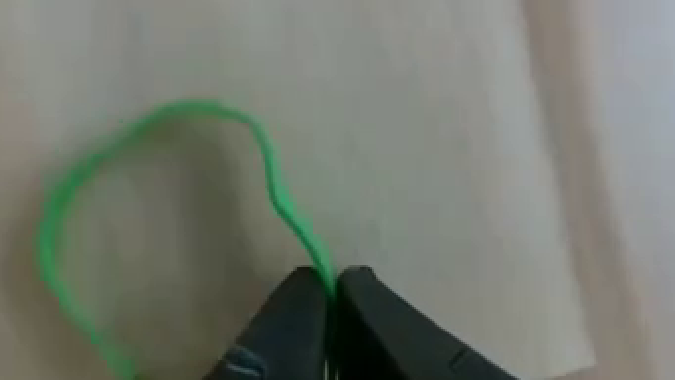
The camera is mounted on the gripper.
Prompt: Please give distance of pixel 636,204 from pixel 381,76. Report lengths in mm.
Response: About 53mm.

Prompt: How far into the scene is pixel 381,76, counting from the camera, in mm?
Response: Roughly 114mm from the viewpoint.

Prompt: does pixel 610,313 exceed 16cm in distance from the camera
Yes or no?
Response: no

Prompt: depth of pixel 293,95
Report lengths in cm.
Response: About 11.0cm.

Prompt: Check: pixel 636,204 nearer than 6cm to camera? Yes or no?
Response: no

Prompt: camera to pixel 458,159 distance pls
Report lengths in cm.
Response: I'd say 11.7cm.

